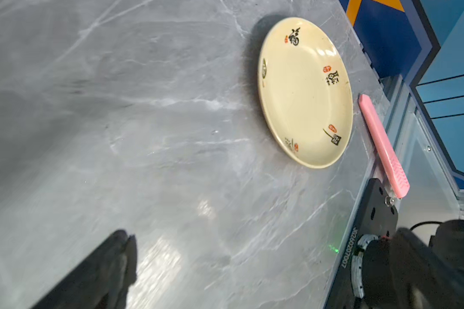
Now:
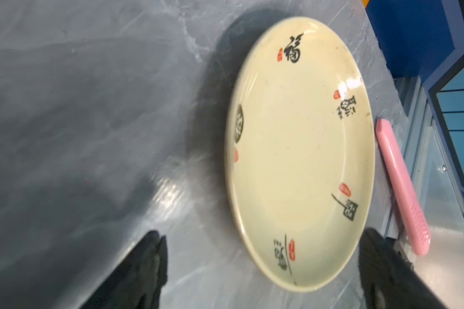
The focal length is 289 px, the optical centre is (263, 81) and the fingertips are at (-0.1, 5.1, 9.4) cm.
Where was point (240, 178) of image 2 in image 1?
[266, 96]
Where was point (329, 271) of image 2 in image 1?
[321, 164]
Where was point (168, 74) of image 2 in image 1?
[229, 41]
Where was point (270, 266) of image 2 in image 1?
[283, 142]
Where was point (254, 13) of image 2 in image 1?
[270, 16]
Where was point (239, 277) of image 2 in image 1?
[266, 153]
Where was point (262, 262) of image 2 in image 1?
[281, 141]
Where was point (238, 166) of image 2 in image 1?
[265, 90]
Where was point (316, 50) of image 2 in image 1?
[309, 39]
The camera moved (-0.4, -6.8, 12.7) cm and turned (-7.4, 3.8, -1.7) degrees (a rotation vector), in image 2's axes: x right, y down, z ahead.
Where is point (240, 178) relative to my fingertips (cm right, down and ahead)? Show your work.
In image 1: (266, 96)
Lens distortion: small
Corrected for the turn = (266, 96) rotated by (7.4, -3.8, 1.7) degrees = (247, 58)
Shift in y = 58 - 178 = -120 px
Pixels from centre = 58 - 81 = -23 px
Depth = (focal length * move down - pixels from centre * move ahead) / shift = (289 * (-6.8) - (-23) * 12.7) / (-120) = (-1965.2 - (-292.1)) / (-120) = -1673.1 / (-120) = 13.9 cm
Right of the camera: about -1.1 cm
Down from the camera: about 4.4 cm
From the fingertips = (right, down, depth) - fingertips = (-1.1, 4.4, 13.9) - (-0.1, 5.1, 9.4) = (-1.0, -0.7, 4.5) cm
Is that point where the fingertips would close? no
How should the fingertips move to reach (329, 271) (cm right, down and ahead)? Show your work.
In image 1: (321, 164)
Lens distortion: small
Corrected for the turn = (321, 164) rotated by (7.4, -3.8, 1.7) degrees = (298, 125)
Shift in y = 125 - 271 = -146 px
Pixels from centre = 125 - 81 = 44 px
Depth = (focal length * move down - pixels from centre * move ahead) / shift = (289 * (-6.8) - 44 * 12.7) / (-146) = (-1965.2 - 558.8) / (-146) = -2524 / (-146) = 17.3 cm
Right of the camera: about 4.0 cm
Down from the camera: about 10.7 cm
From the fingertips = (right, down, depth) - fingertips = (4.0, 10.7, 17.3) - (-0.1, 5.1, 9.4) = (4.1, 5.6, 7.9) cm
Is that point where the fingertips would close? no
